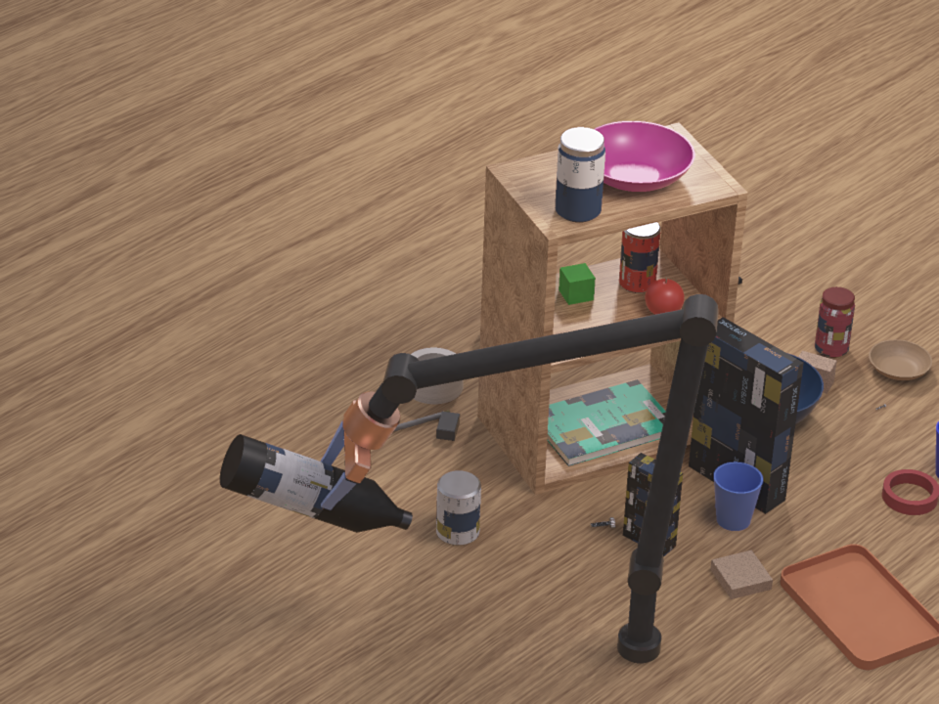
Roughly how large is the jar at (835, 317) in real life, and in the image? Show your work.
Physical size ≈ 13.6 cm
Opposite edges: (830, 357), (840, 286)
Apparent size = sqrt((840 - 830)^2 + (357 - 286)^2) = 72 px
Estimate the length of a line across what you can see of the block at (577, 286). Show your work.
Physical size ≈ 6.6 cm
Opposite edges: (573, 265), (580, 302)
Apparent size = sqrt((580 - 573)^2 + (302 - 265)^2) = 38 px
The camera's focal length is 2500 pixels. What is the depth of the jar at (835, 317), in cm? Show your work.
Depth = focal length * physical size / apparent size = 2500 * 13.6 / 72 = 472.2 cm
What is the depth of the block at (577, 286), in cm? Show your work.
Depth = focal length * physical size / apparent size = 2500 * 6.6 / 38 = 434.2 cm
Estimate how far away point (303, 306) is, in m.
4.792
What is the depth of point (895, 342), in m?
4.704
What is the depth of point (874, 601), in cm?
414.9
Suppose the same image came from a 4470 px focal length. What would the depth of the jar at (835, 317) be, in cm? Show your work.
Depth = focal length * physical size / apparent size = 4470 * 13.6 / 72 = 844.3 cm
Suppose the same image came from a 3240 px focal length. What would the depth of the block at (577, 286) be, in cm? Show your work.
Depth = focal length * physical size / apparent size = 3240 * 6.6 / 38 = 562.7 cm
